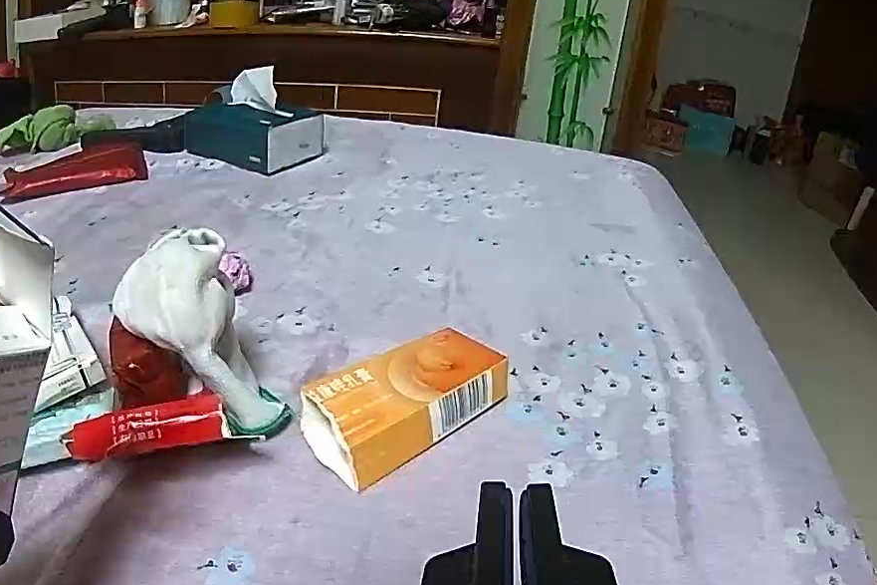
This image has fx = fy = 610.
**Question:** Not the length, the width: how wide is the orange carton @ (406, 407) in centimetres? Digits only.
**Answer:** 5.6

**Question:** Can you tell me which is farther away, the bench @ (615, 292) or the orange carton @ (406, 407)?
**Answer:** bench

